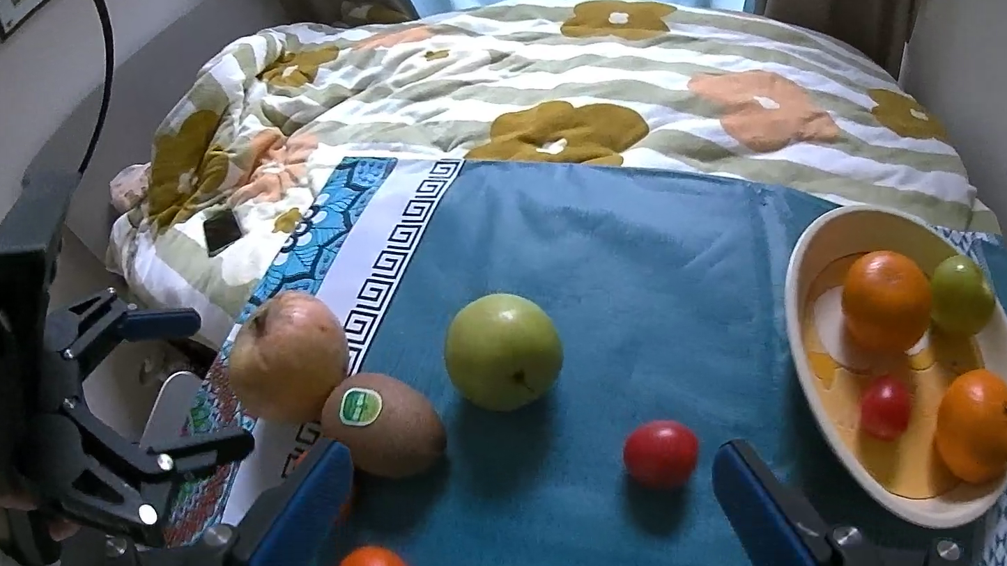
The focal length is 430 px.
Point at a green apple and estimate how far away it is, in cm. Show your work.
Position in the image: (502, 351)
Opposite edges: (478, 297), (525, 406)
Apparent size = √((525 − 478)² + (406 − 297)²) = 119 px
True size ≈ 5.3 cm
Distance = focal length × true size / apparent size = 430 × 5.3 / 119 = 19.2 cm
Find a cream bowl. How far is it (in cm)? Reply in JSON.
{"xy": [801, 292], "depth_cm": 19.9}
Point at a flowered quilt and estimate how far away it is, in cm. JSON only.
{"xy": [564, 76], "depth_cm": 72.8}
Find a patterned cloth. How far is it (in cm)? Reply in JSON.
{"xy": [598, 264], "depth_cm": 25.2}
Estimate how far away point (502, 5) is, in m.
0.942
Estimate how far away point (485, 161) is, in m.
0.324
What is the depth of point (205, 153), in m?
0.690
